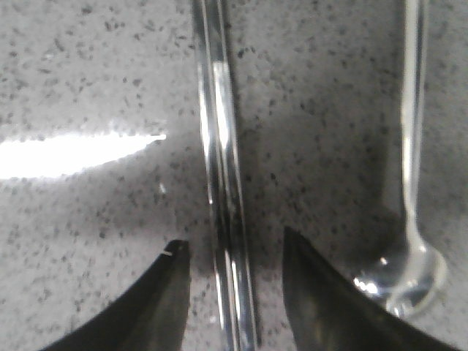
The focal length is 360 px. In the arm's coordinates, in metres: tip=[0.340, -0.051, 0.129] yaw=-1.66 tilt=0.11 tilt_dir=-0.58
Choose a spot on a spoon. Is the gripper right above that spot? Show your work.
Spoon: at (404, 281)
Where the gripper would land: (237, 241)
Gap right in the image ≈ 0.065 m
Gap up in the image ≈ -0.022 m
Image right, in the arm's axes = (cos(yaw), sin(yaw)) = (cos(-1.66), sin(-1.66)) = (-0.089, -0.996)
Image up, in the arm's axes = (-sin(yaw), cos(yaw)) = (0.996, -0.089)
Move = gap right × image right + gap up × image up = 0.065 × (-0.089, -0.996) + (-0.022) × (0.996, -0.089) = (-0.028, -0.063) m
New position = tip + move = (0.340, -0.051) + (-0.028, -0.063) = (0.312, -0.114) m
Distance to move = √((-0.028)² + (-0.063)²) = 0.069 m
Lined up (within 0.02 m)? 0.069 ≥ 0.02, so no
